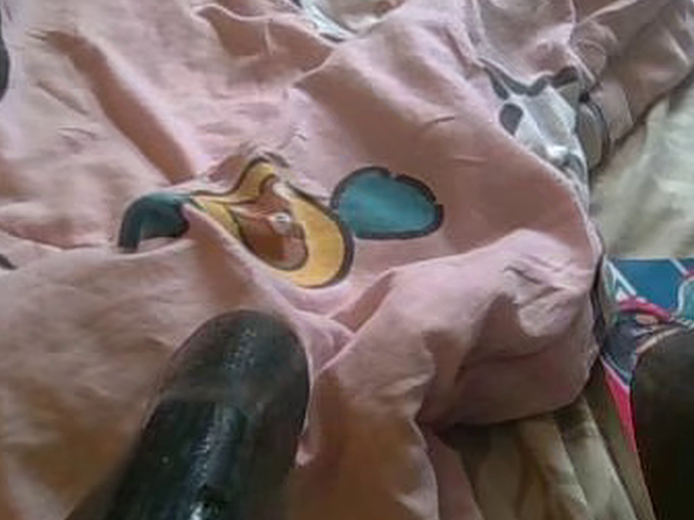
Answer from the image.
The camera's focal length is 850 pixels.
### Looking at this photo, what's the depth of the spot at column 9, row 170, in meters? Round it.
0.40 m

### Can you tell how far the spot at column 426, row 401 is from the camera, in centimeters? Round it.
27 cm

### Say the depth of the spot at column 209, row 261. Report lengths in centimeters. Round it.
27 cm

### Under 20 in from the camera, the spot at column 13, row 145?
Yes

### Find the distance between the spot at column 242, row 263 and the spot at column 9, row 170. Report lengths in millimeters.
180 mm

